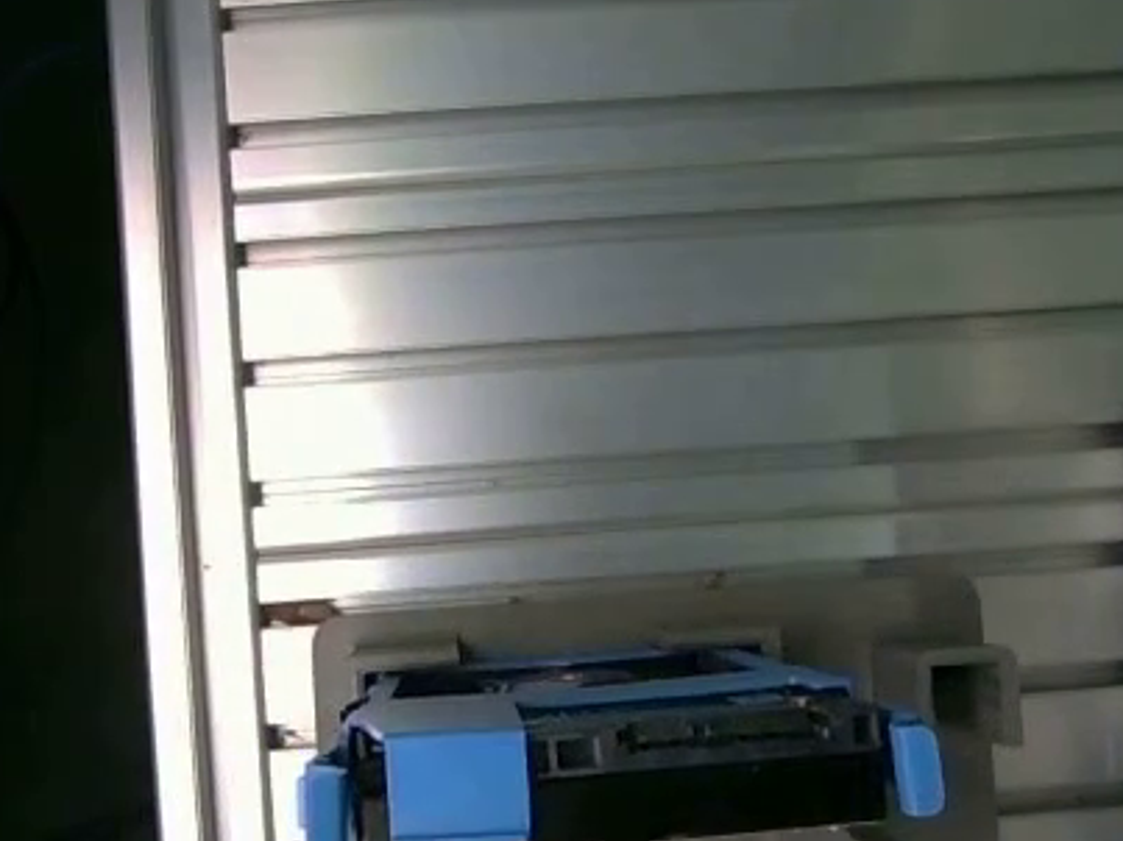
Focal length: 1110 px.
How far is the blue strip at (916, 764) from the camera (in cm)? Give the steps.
Real span ≈ 1.8 cm
Endpoints: (910, 717), (924, 817)
Span in the image = √((924 - 910)² + (817 - 717)²) = 101 px
Depth = focal length × real span / span in the image = 1110 × 1.8 / 101 = 19.8 cm
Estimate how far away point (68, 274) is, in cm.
120.6
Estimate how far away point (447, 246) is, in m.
0.367
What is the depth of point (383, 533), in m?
0.363
